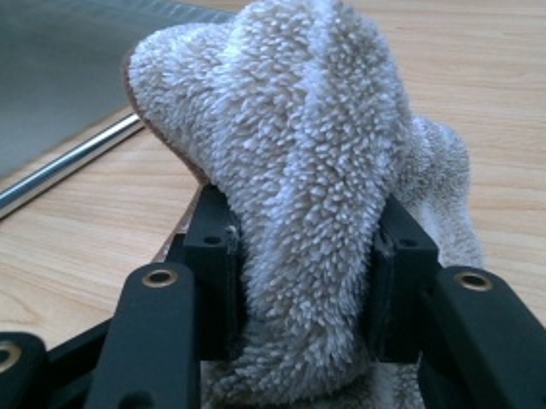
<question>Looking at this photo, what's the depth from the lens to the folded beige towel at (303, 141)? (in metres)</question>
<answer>0.078m</answer>
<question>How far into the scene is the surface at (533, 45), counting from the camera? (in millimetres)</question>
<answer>291mm</answer>
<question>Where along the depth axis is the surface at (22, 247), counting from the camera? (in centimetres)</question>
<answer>17.8cm</answer>
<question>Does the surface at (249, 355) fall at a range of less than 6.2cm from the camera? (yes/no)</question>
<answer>No</answer>
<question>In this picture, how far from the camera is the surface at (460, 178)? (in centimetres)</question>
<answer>12.4cm</answer>
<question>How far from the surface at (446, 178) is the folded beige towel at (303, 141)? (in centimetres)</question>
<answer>6.1cm</answer>
